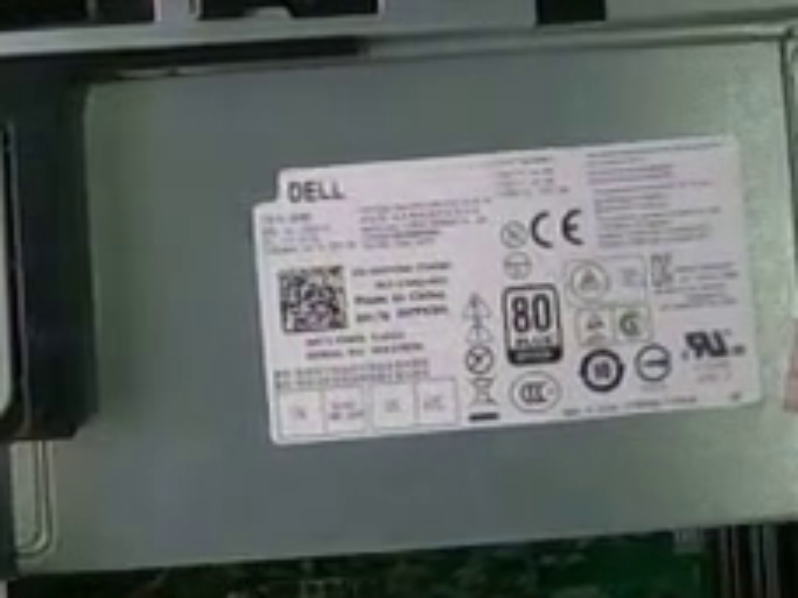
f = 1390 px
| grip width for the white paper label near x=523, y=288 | 4.2 centimeters |
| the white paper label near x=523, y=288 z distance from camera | 21.6 centimeters |
